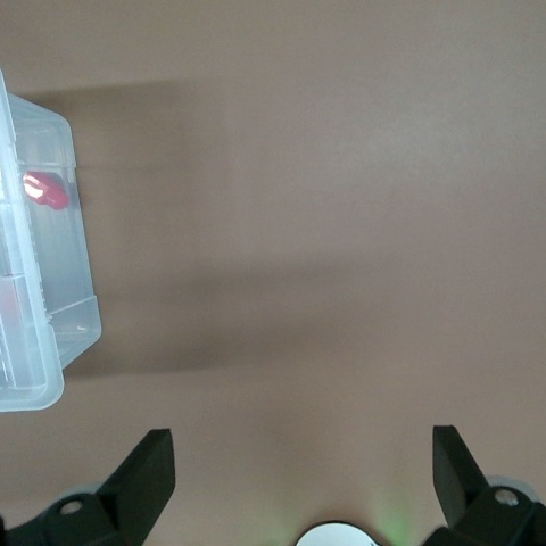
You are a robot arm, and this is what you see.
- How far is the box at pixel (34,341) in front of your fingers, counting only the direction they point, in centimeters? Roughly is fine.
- Around 32 centimeters.
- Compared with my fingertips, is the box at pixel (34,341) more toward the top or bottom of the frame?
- Top.
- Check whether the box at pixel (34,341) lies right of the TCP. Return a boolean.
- False
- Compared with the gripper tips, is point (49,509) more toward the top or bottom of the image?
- Bottom.
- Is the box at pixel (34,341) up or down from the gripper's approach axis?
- Down.
